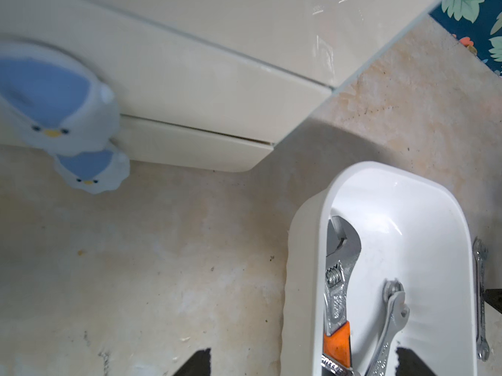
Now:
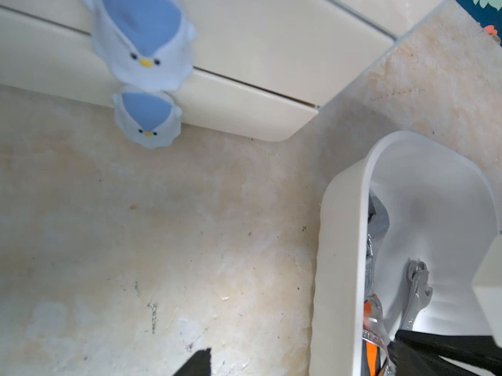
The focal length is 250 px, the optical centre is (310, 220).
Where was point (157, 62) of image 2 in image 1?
[65, 131]
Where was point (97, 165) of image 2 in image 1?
[40, 211]
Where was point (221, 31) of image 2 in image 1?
[146, 88]
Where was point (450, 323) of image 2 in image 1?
[425, 344]
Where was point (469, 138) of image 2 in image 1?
[446, 152]
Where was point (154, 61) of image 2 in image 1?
[61, 131]
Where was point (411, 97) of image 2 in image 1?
[385, 114]
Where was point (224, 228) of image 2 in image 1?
[183, 265]
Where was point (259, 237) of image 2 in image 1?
[222, 271]
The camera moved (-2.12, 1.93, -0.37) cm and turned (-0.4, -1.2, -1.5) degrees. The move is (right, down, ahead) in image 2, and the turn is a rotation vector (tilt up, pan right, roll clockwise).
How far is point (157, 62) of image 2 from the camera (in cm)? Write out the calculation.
Match in image 1: (65, 131)
Lens distortion: small, but non-square pixels can throw off triangulation
Depth: about 7.7 cm
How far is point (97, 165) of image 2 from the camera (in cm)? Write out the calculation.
Match in image 1: (40, 211)
Lens distortion: small
Corrected for the turn = (40, 211) rotated by (0.4, 1.2, 1.5) degrees = (51, 203)
Parallax in x = 51 - 97 = -46 px
Pixels from centre = 51 - 310 = -259 px
Depth = (focal length * move right - pixels from centre * move ahead) / parallax = (250 * (-2.12) - (-259) * (-0.37)) / (-46) = (-530 - 95.83) / (-46) = -625.83 / (-46) = 13.6 cm
